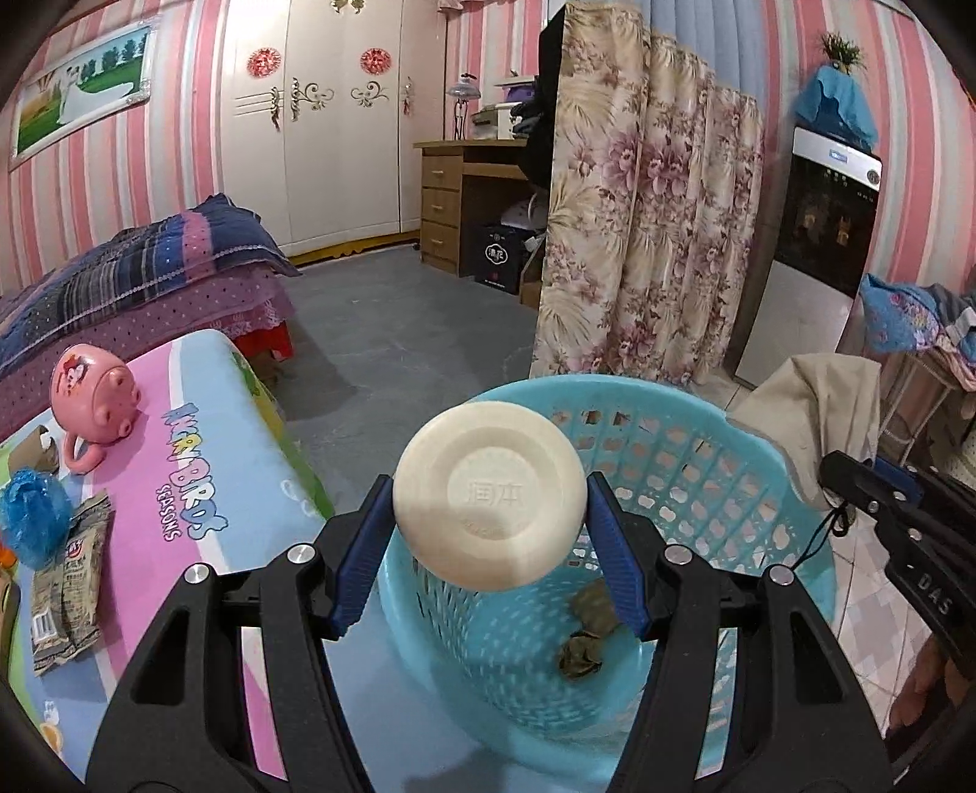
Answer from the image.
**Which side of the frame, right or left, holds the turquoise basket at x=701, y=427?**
right

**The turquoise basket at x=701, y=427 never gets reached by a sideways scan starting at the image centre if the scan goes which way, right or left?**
left

